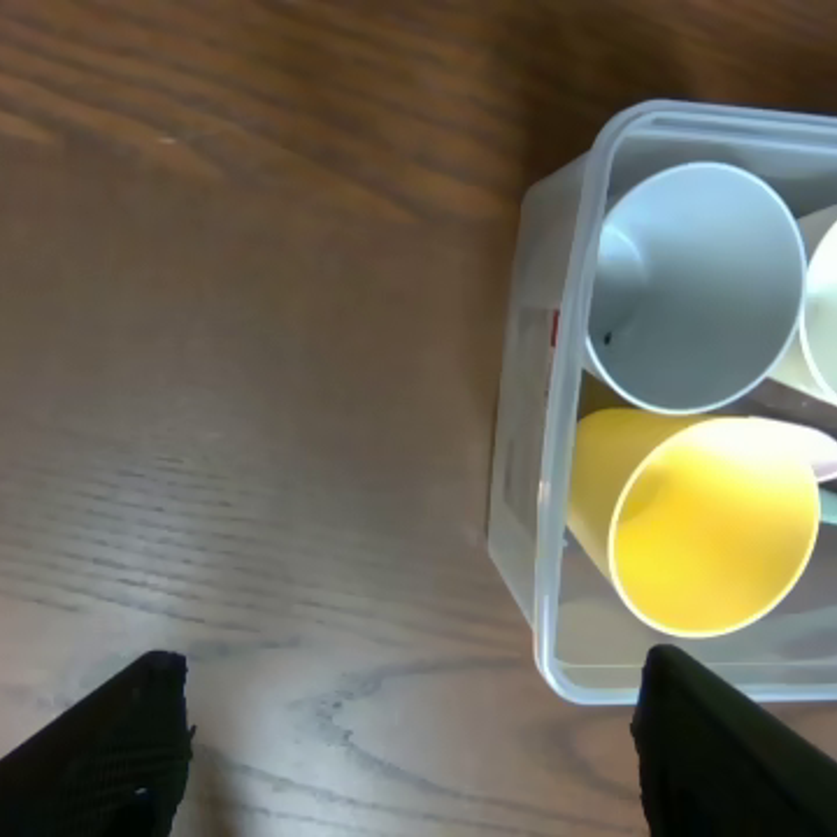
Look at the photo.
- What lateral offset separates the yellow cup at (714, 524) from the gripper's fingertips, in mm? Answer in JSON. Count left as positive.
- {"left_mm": -120}
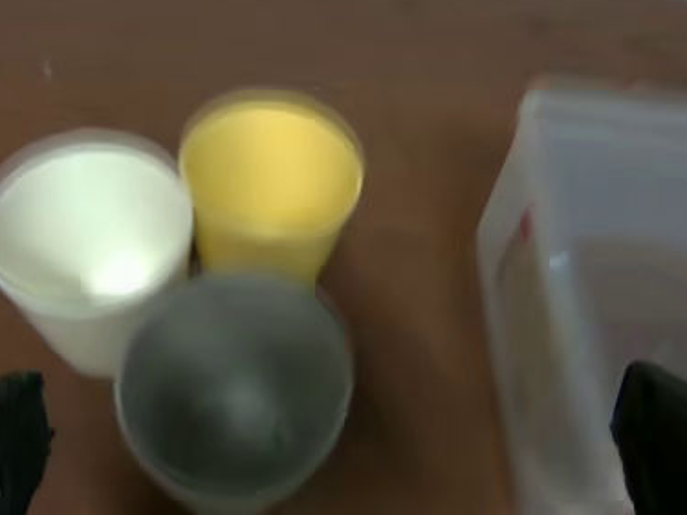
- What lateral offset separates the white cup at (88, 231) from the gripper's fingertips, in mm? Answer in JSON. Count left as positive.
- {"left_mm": 105}
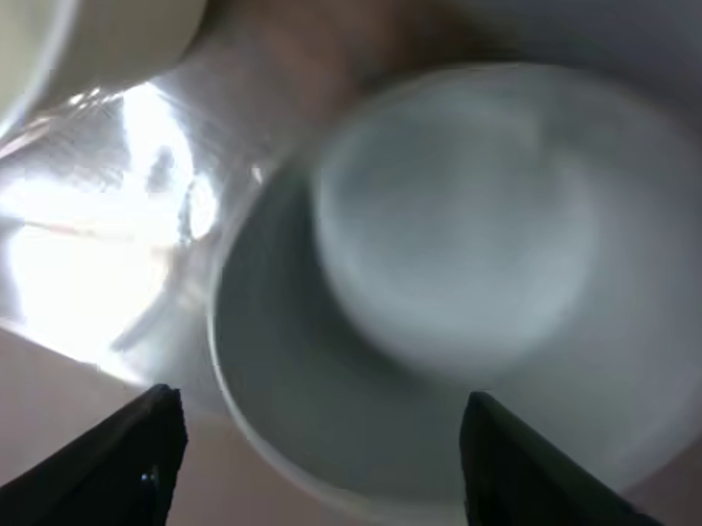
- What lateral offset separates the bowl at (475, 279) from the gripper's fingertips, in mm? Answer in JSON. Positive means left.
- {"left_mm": -55}
